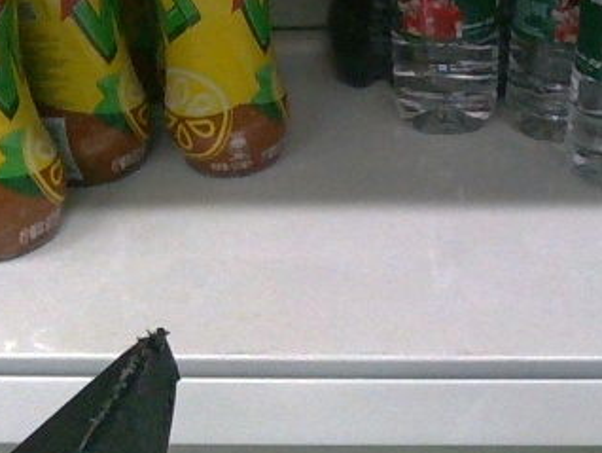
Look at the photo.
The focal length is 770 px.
- camera to the spot at pixel (549, 270) distance pls
I need it in millimeters.
- 341 millimetres
- camera to the spot at pixel (65, 289) distance pls
I need it in millimeters.
- 361 millimetres
- camera to the spot at pixel (275, 184) distance pls
I need it in millimeters.
- 426 millimetres
- camera to the spot at pixel (38, 196) distance pls
I need it in millimeters.
- 373 millimetres
- camera to the spot at pixel (561, 158) distance pls
I need it in millimeters.
- 426 millimetres
- camera to the spot at pixel (423, 374) distance pls
I need it in millimeters.
- 305 millimetres
- Depth of the spot at pixel (188, 357) from the viewer? I need it in millimeters.
- 318 millimetres
